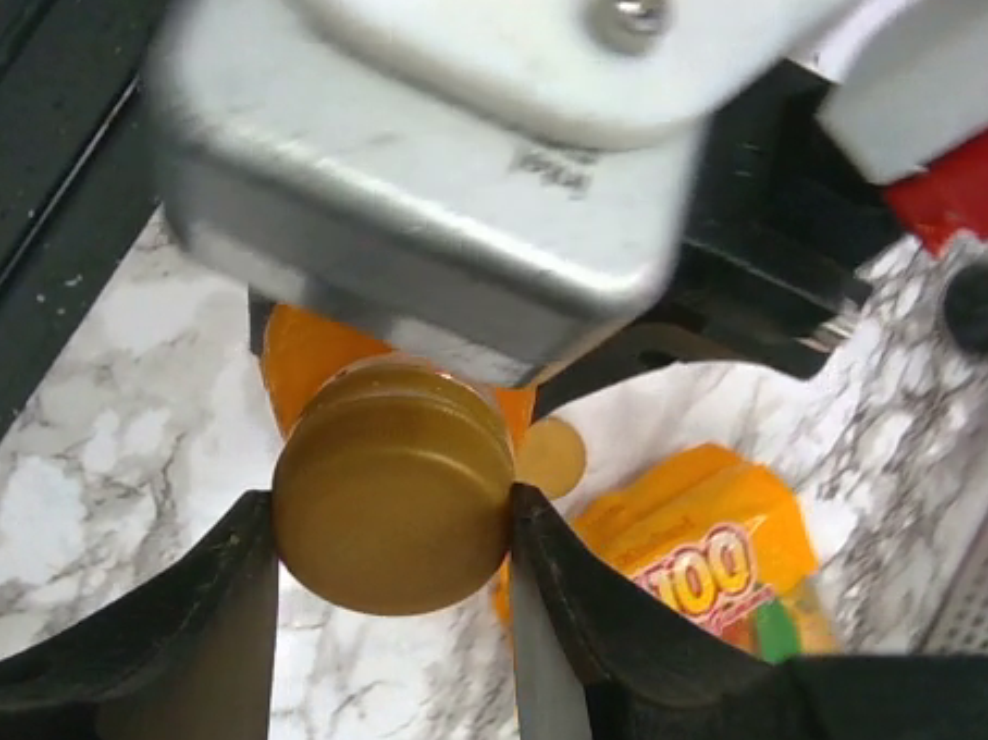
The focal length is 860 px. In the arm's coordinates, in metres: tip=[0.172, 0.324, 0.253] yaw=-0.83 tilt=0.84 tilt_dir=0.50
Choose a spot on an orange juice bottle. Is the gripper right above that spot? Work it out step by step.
Orange juice bottle: at (394, 466)
Where the gripper would land: (397, 509)
Offset right in the picture ≈ -0.005 m
Offset up in the picture ≈ 0.010 m
Picture right, in the arm's axes = (cos(yaw), sin(yaw)) = (cos(-0.83), sin(-0.83)) = (0.675, -0.738)
Picture up, in the arm's axes = (-sin(yaw), cos(yaw)) = (0.738, 0.675)
Move = offset right * picture right + offset up * picture up = -0.005 * (0.675, -0.738) + 0.010 * (0.738, 0.675) = (0.004, 0.010) m
New position = tip + move = (0.172, 0.324) + (0.004, 0.010) = (0.176, 0.334) m
Distance to move = sqrt(0.004^2 + 0.010^2) = 0.011 m
Lined up (within 0.02 m)? 0.011 < 0.02, so yes
